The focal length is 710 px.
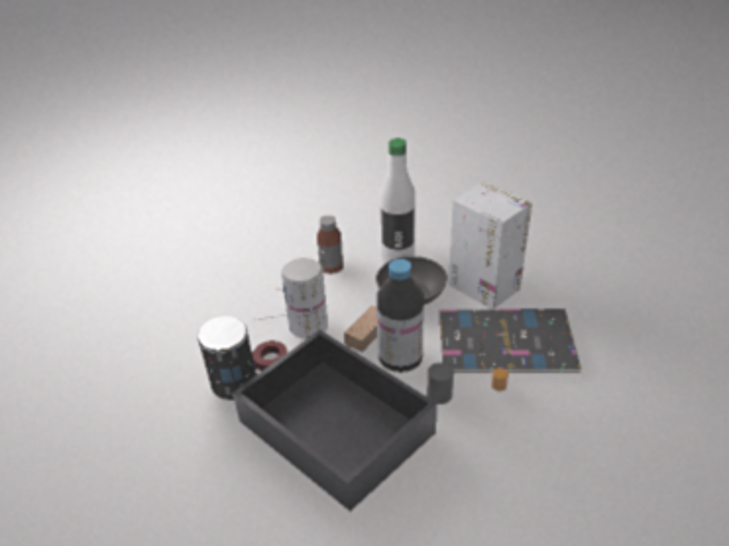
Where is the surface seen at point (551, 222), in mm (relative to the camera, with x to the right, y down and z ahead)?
(343, -91, 1372)

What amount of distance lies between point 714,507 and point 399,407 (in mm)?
402

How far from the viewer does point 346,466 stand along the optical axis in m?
0.947

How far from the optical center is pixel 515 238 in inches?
44.56

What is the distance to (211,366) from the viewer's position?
100.6 centimetres

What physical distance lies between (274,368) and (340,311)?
0.717 feet

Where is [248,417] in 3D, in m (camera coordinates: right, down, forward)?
(-0.162, 0.203, 0.981)

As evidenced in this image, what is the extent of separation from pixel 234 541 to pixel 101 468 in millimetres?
236

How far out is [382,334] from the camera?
1.054 meters

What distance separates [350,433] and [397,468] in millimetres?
87

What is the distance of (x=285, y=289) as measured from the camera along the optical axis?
3.594 ft

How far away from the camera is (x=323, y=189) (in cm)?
150.5

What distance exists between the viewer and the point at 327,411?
3.361ft

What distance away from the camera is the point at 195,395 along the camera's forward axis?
41.76 inches

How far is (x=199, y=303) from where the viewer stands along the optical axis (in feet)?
4.043

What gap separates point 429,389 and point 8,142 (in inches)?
52.62

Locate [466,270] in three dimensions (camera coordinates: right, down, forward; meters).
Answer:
(0.165, -0.004, 1.188)

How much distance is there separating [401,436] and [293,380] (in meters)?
0.221
